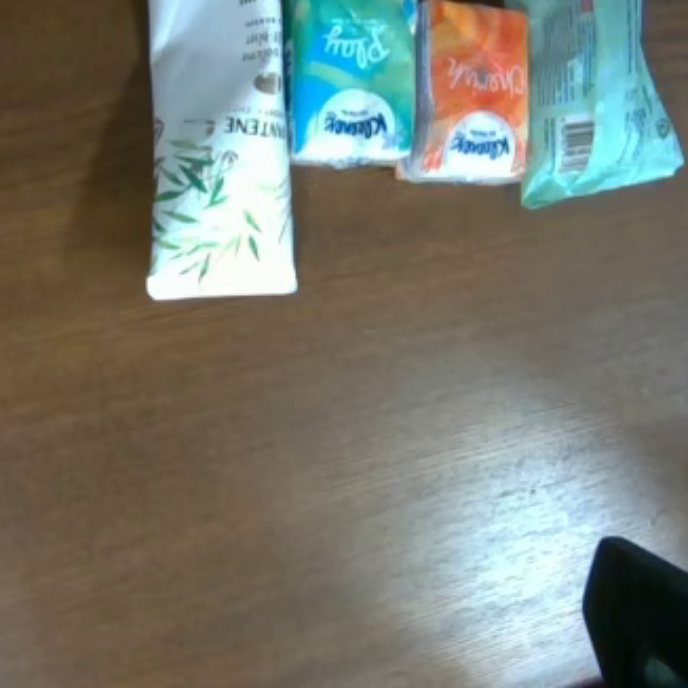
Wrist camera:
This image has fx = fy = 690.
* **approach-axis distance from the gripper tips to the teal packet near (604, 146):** 24.4 cm
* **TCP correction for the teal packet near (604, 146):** right: 15.9 cm, up: 1.5 cm
